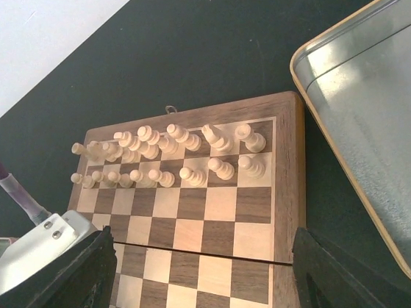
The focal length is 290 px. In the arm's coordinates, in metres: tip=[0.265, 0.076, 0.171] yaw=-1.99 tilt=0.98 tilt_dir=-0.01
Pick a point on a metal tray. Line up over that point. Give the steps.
Metal tray: pixel (375, 116)
Going straight down, the gripper lands at: (310, 259)
Error right in the picture ≈ 0.067 m
Error up in the picture ≈ 0.108 m
Picture right, in the arm's axes = (cos(yaw), sin(yaw)) = (cos(-1.99), sin(-1.99)) = (-0.407, -0.913)
Picture up, in the arm's axes = (-sin(yaw), cos(yaw)) = (0.913, -0.407)
Move = error right * picture right + error up * picture up = 0.067 * (-0.407, -0.913) + 0.108 * (0.913, -0.407) = (0.071, -0.105) m
Target = tip + move = (0.265, 0.076) + (0.071, -0.105) = (0.336, -0.029) m
Length of the move = sqrt(0.071^2 + (-0.105)^2) = 0.127 m
Lined up before moving (within 0.02 m)? 0.127 >= 0.02, so no
